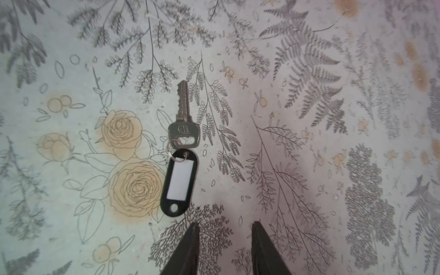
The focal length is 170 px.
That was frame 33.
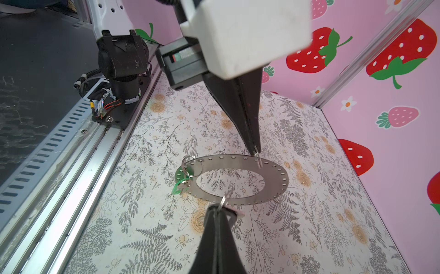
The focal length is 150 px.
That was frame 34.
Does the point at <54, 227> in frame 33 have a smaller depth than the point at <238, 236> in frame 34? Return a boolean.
true
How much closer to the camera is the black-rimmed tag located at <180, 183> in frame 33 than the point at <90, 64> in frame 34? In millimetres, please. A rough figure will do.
305 millimeters
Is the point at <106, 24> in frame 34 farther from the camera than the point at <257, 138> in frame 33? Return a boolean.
true
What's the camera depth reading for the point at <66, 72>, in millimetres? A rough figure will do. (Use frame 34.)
398 millimeters
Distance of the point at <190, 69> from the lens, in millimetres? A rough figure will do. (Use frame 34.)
112 millimeters
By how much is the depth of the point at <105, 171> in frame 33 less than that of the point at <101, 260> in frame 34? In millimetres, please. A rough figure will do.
104 millimeters
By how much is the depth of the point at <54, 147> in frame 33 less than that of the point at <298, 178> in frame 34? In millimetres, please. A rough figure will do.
322 millimeters
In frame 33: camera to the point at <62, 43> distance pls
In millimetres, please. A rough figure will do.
120 millimeters
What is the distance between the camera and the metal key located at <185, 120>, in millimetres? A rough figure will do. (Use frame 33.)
140 millimeters
